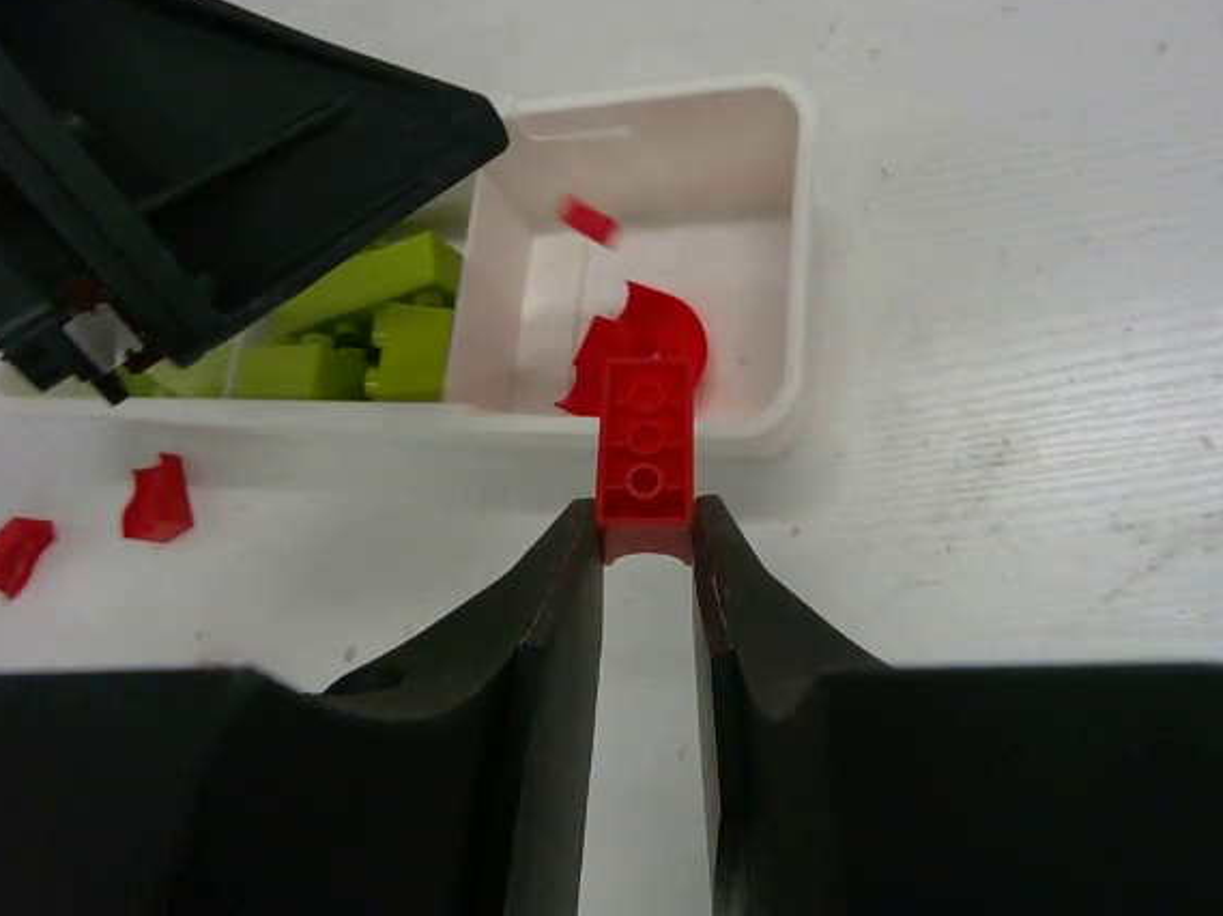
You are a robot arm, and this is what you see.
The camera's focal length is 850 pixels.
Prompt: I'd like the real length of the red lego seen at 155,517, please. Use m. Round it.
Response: 0.03

